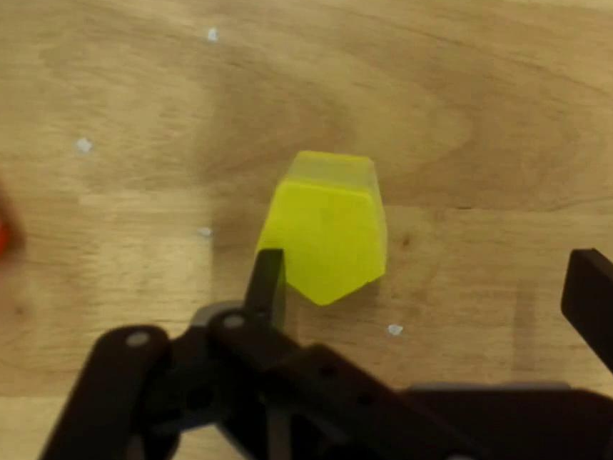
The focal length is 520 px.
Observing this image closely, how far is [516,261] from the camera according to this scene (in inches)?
8.13

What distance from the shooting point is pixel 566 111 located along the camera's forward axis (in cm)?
19.9

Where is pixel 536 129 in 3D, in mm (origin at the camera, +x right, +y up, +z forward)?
(90, 39, 199)

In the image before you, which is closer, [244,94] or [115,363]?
[115,363]

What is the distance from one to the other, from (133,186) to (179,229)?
23mm

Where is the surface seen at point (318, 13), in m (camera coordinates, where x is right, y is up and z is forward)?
(0.005, 0.079, 0.190)

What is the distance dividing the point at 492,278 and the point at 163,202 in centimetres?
13.2

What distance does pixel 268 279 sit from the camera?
0.440 feet

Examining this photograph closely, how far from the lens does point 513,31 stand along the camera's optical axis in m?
0.194

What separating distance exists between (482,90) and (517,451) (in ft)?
0.489

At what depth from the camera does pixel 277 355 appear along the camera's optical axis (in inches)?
3.94

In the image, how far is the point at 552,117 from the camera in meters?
0.199

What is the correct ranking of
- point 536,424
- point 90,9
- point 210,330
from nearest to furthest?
point 536,424 < point 210,330 < point 90,9

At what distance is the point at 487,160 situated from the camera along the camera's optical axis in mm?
200

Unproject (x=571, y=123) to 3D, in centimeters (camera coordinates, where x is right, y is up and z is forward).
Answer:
(10.4, 4.2, 19.9)

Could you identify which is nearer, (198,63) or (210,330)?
(210,330)

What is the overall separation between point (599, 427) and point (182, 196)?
0.503ft

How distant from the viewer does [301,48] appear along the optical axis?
0.191m

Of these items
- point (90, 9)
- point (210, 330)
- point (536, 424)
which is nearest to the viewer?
point (536, 424)

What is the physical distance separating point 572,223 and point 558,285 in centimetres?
2.6

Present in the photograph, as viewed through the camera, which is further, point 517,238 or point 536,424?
point 517,238

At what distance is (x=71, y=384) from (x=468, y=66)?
0.193m

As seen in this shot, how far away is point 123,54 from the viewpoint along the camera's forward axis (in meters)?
0.189
